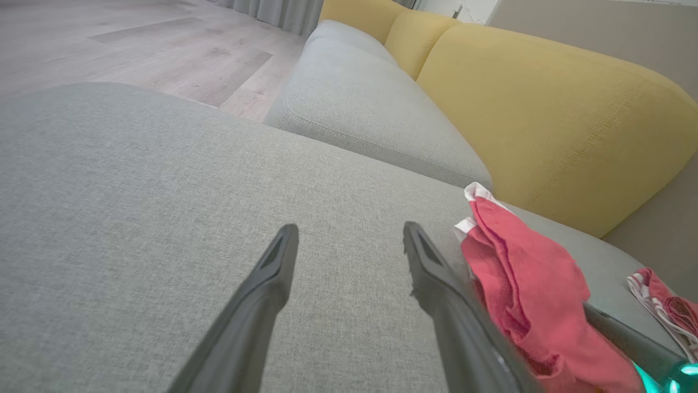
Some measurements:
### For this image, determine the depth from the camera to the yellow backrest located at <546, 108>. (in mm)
619mm

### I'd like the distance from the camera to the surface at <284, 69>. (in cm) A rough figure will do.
187cm

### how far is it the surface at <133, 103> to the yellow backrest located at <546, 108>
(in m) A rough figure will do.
0.79m

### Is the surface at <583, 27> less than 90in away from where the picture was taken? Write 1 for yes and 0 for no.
1

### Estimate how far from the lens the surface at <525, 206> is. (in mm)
631mm

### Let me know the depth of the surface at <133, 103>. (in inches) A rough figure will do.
11in

